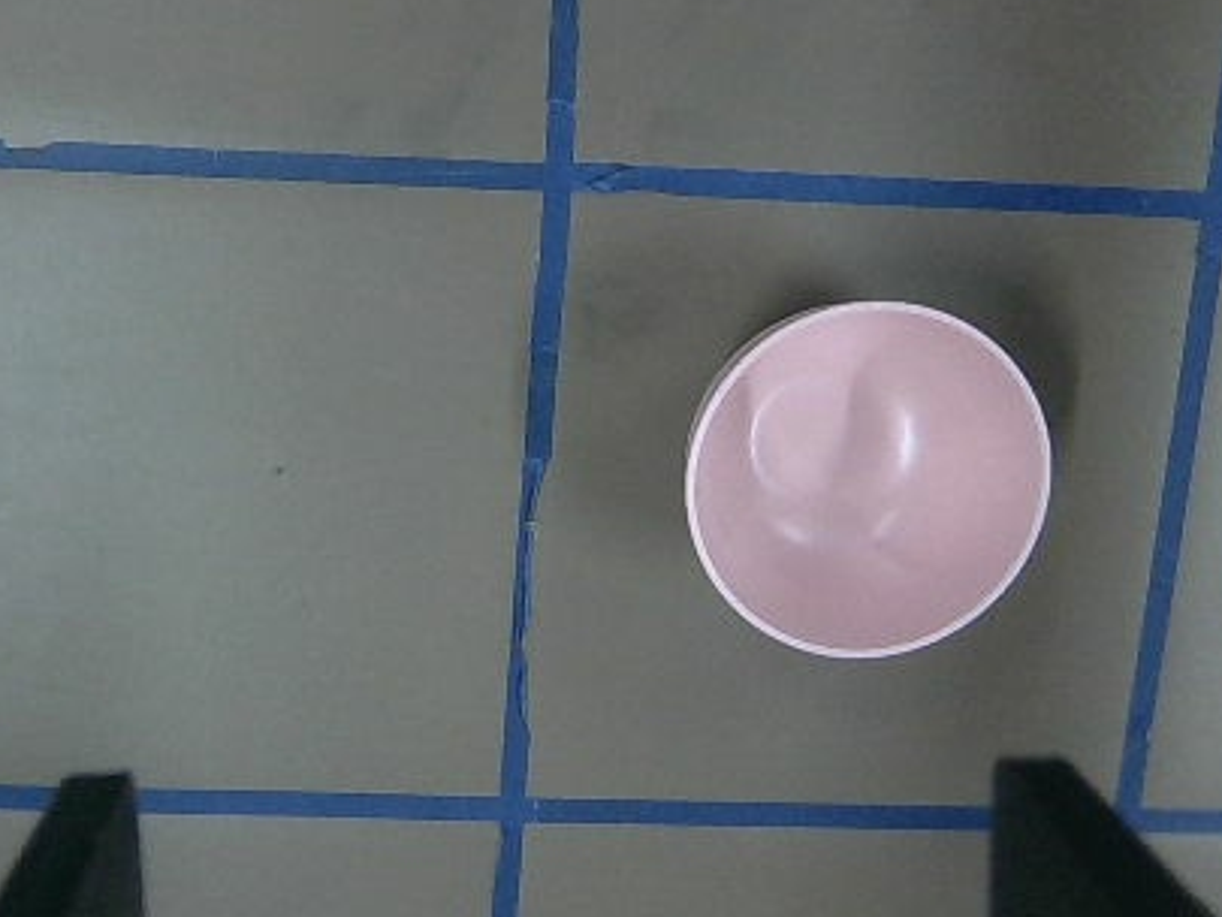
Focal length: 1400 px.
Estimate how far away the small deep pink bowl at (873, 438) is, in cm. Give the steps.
Physical size ≈ 11.8 cm
Opposite edges: (867, 303), (867, 656)
Size in pixels = 656 - 303 = 353 px
Depth = focal length × physical size / size in pixels = 1400 × 11.8 / 353 = 46.8 cm
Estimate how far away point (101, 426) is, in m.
0.487
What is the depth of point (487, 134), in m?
0.477
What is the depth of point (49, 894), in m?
0.120
